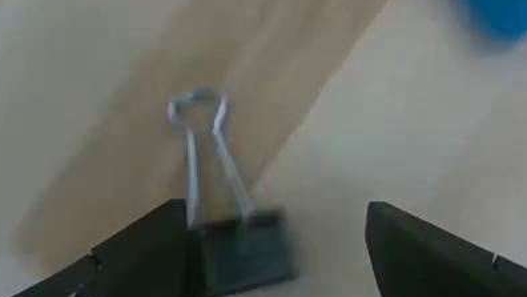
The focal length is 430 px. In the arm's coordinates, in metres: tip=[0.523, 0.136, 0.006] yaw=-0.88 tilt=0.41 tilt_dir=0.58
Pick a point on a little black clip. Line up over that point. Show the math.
Little black clip: at (242, 253)
Spot straight below the gripper: (274, 214)
Gap right in the picture ≈ -0.010 m
Gap up in the picture ≈ -0.010 m
Picture right, in the arm's axes = (cos(yaw), sin(yaw)) = (cos(-0.88), sin(-0.88)) = (0.637, -0.771)
Picture up, in the arm's axes = (-sin(yaw), cos(yaw)) = (0.771, 0.637)
Move = gap right * picture right + gap up * picture up = -0.010 * (0.637, -0.771) + (-0.010) * (0.771, 0.637) = (-0.014, 0.001) m
Target = tip + move = (0.523, 0.136) + (-0.014, 0.001) = (0.509, 0.137) m
Distance to move = sqrt((-0.014)^2 + 0.001^2) = 0.014 m
Lined up before the move (within 0.02 m)? 0.014 < 0.02, so yes
